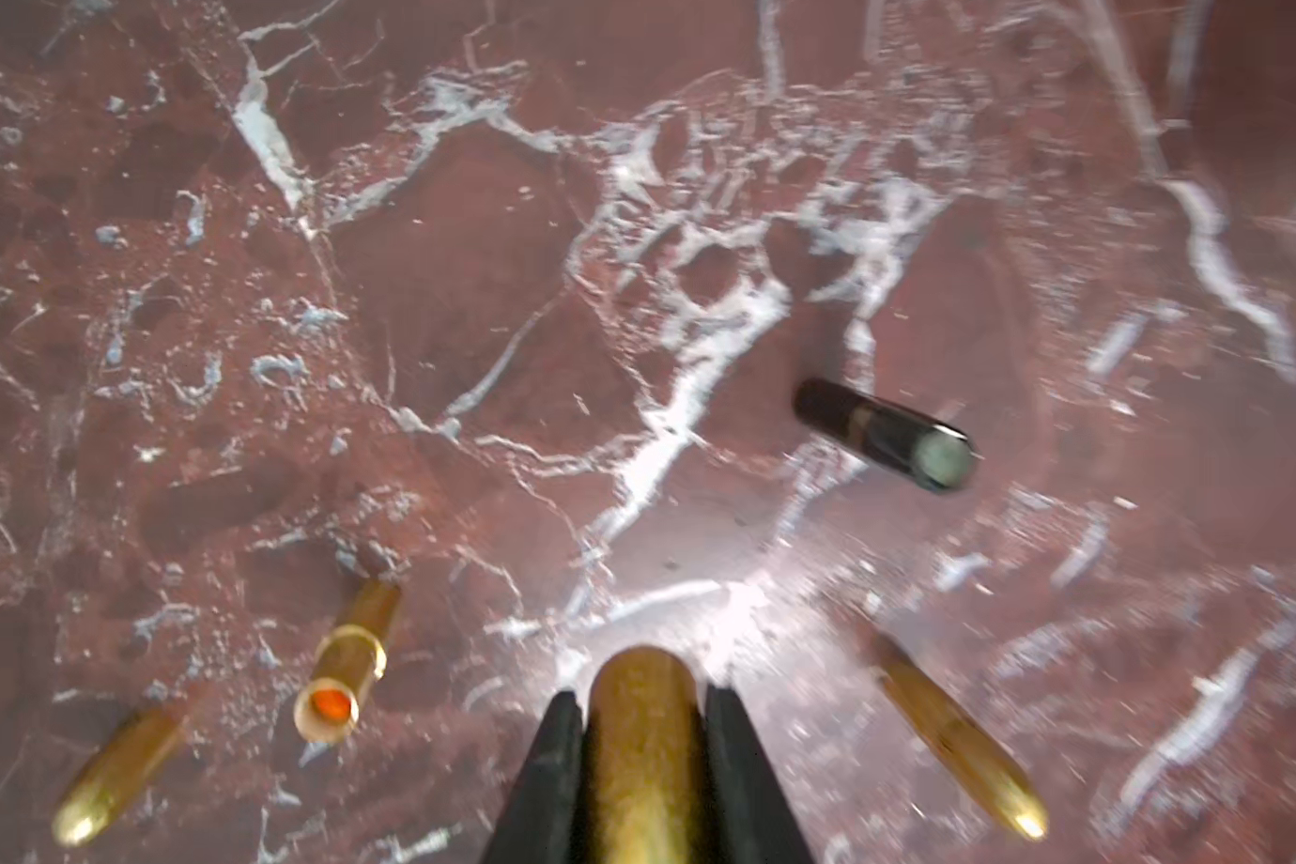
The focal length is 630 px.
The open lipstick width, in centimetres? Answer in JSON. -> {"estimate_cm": 2.0}
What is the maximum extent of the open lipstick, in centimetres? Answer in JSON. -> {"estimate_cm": 5.7}
